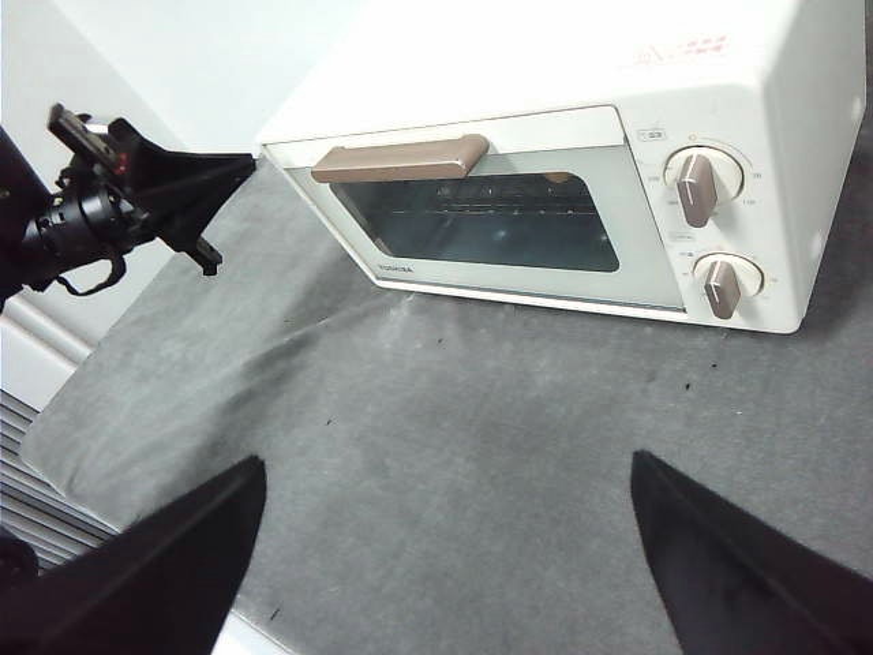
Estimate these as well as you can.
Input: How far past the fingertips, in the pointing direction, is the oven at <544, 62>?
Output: About 259 millimetres along the axis.
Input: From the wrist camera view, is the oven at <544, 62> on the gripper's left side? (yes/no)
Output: no
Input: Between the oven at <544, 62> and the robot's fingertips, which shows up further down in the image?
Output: In the image, the robot's fingertips appear further down.
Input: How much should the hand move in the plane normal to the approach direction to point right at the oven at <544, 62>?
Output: It's 52 millimetres right and 84 millimetres up in the gripper's frame.
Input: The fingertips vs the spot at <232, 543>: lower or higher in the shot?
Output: In the shot, the fingertips appear higher than the spot at <232, 543>.
